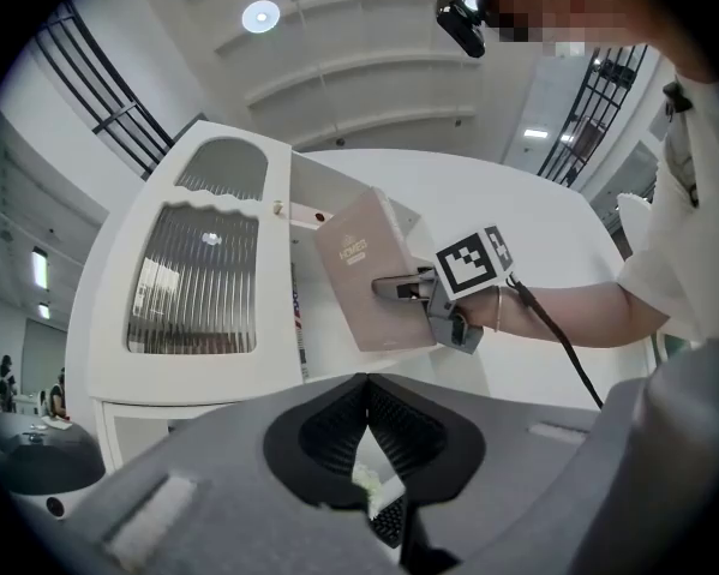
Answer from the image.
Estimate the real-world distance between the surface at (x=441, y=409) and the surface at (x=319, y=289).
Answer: Around 59.1 cm
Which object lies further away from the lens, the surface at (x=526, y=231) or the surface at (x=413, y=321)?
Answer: The surface at (x=526, y=231)
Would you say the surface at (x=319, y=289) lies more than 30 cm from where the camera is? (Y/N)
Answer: Y
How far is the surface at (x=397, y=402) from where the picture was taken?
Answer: Around 7.6 cm
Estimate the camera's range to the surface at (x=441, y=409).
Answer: Around 6.4 cm
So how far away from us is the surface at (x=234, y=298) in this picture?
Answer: Around 24.2 cm
